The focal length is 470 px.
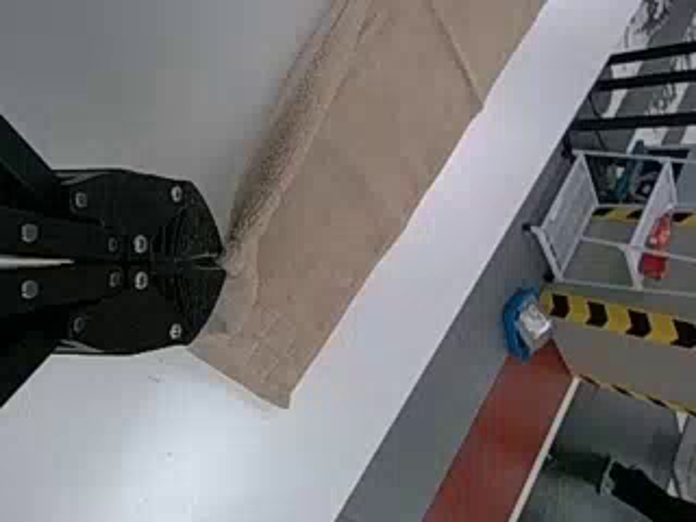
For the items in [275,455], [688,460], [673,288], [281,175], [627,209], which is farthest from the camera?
[688,460]

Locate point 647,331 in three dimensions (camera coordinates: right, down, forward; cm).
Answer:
(133.8, 31.7, 201.1)

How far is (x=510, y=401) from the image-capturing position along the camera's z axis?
238.3cm

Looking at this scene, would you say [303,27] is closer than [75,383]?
No

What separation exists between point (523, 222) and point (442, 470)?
119.8 centimetres

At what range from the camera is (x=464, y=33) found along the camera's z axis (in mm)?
480

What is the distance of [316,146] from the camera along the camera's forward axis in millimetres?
412

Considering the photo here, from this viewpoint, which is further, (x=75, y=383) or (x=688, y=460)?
(x=688, y=460)

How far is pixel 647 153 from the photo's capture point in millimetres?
2712

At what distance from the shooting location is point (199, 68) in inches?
13.65

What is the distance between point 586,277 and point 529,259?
1.021 feet

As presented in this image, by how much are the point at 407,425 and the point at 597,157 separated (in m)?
1.859

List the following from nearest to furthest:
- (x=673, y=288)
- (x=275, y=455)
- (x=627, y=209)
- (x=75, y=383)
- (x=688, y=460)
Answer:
(x=75, y=383) < (x=275, y=455) < (x=673, y=288) < (x=627, y=209) < (x=688, y=460)

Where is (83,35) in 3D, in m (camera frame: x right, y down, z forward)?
(-0.162, -0.139, 0.300)

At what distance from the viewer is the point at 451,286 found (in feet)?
1.886

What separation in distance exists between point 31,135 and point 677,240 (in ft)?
8.506

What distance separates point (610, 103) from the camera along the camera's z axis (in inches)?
103.15

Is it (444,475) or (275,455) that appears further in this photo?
(444,475)

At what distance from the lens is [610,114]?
2670 mm

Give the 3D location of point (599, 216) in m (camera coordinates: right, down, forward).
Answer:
(1.389, -0.246, 2.507)

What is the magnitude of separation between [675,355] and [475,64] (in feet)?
6.960

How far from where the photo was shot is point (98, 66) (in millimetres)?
307

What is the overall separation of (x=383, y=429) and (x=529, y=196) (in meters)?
1.937
